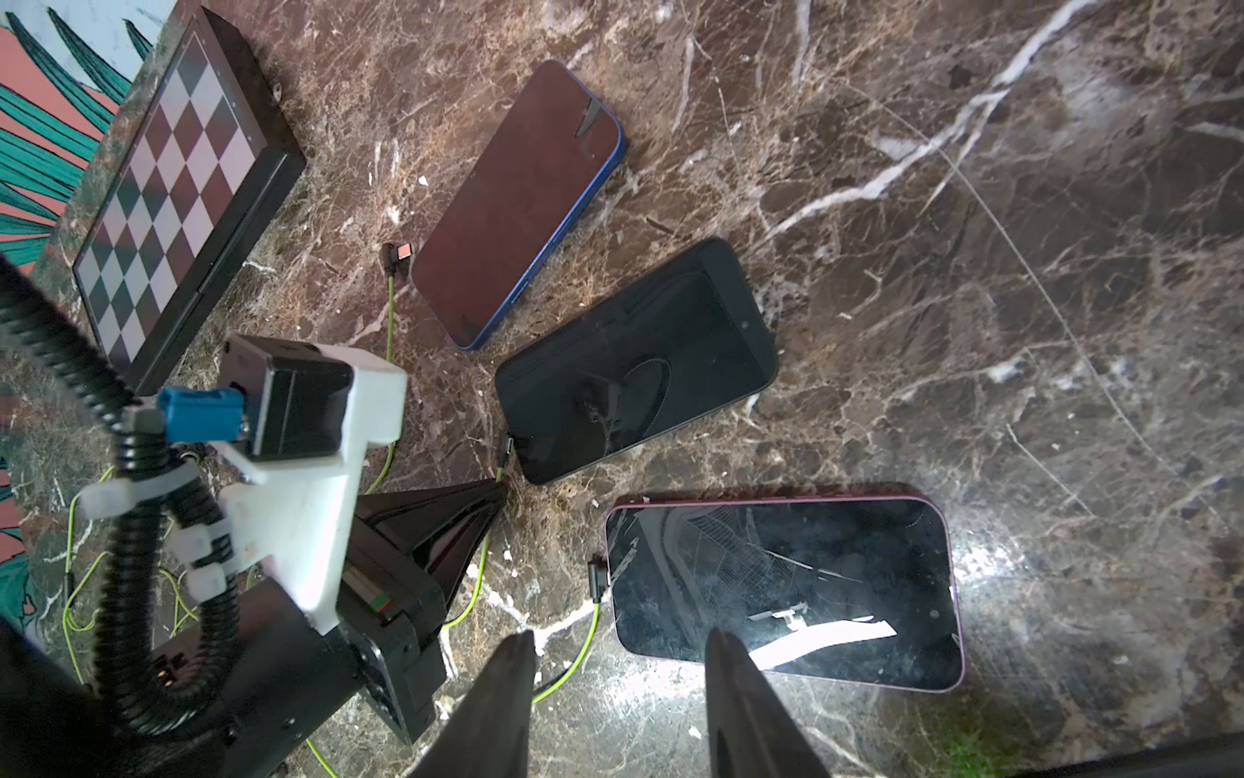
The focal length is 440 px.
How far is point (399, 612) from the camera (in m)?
0.159
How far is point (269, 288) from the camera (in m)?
0.346
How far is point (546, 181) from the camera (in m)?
0.234
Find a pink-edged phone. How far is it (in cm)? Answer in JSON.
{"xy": [808, 572], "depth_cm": 18.9}
